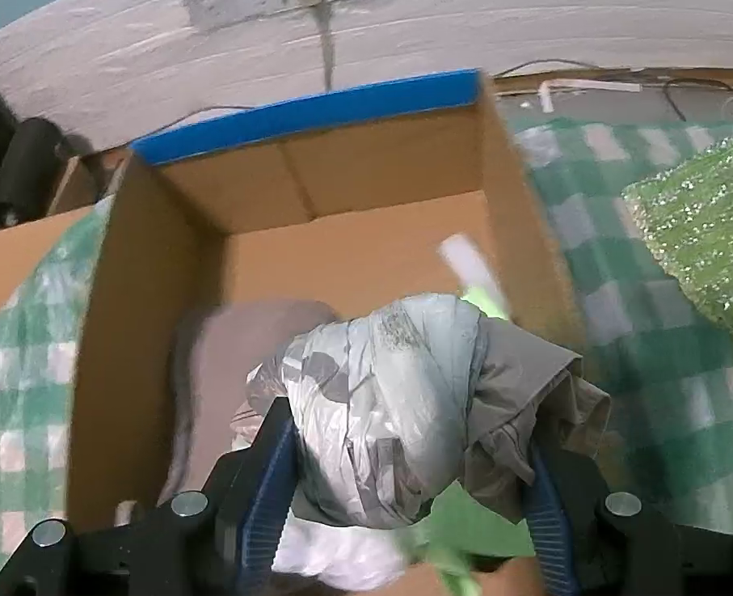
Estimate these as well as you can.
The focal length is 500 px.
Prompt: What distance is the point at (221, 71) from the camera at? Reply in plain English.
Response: I'd say 83.8 cm.

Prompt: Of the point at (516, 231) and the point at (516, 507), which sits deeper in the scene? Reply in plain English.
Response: Farther: the point at (516, 231)

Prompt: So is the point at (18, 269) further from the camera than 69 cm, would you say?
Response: nope

